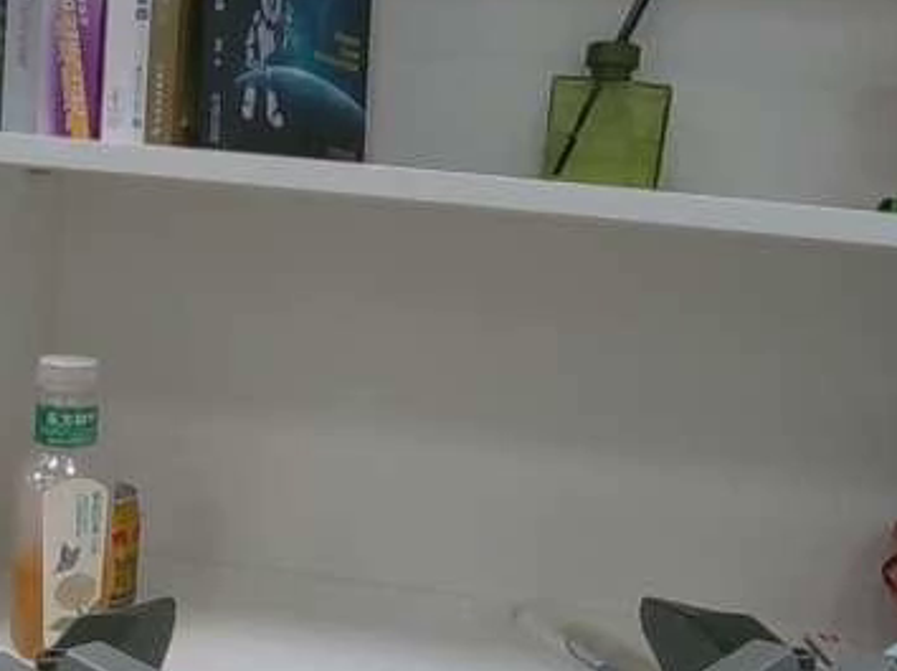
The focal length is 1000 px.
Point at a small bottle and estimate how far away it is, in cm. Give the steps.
Position in the image: (622, 135)
Edge pixels: (551, 106), (665, 118)
Size in pixels = sqrt((665 - 551)**2 + (118 - 106)**2) = 115 px
True size ~ 8.2 cm
Distance = focal length * true size / size in pixels = 1000 * 8.2 / 115 = 71.3 cm
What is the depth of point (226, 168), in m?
0.52
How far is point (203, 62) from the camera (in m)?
0.61
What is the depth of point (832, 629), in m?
0.78
